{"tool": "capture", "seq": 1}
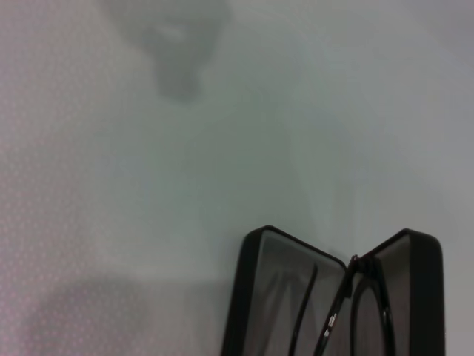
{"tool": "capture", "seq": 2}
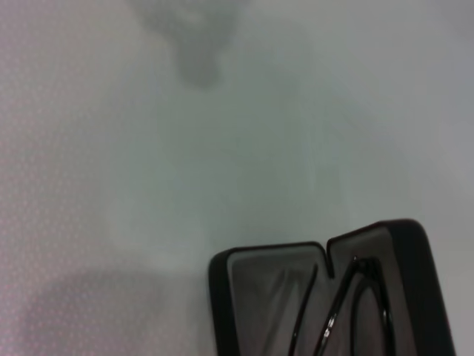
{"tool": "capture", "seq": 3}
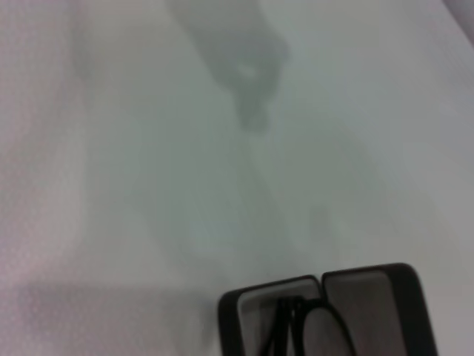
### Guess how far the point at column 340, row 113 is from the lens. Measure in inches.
~13.8 in

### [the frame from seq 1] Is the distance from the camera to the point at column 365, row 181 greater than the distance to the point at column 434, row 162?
no

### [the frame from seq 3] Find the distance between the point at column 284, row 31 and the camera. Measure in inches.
~13.1 in

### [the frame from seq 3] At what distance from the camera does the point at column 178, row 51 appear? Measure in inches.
~9.9 in

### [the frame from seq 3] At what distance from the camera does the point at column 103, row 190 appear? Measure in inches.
~7.9 in

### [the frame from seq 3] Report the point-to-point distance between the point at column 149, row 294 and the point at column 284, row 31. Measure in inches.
~8.6 in

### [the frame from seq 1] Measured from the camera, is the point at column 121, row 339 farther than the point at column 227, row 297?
no

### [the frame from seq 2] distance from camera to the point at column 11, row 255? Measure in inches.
~6.4 in

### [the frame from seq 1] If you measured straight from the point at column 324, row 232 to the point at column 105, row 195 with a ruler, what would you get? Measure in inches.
~5.4 in

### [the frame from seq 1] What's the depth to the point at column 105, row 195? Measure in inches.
~7.9 in

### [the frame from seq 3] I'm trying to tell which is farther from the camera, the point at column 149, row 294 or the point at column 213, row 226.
the point at column 213, row 226

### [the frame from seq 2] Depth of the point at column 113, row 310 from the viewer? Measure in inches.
~7.1 in

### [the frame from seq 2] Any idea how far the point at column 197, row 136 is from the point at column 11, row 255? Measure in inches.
~3.9 in

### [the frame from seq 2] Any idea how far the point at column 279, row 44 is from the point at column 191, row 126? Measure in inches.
~3.8 in

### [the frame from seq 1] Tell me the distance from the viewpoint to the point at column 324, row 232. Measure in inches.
~10.9 in

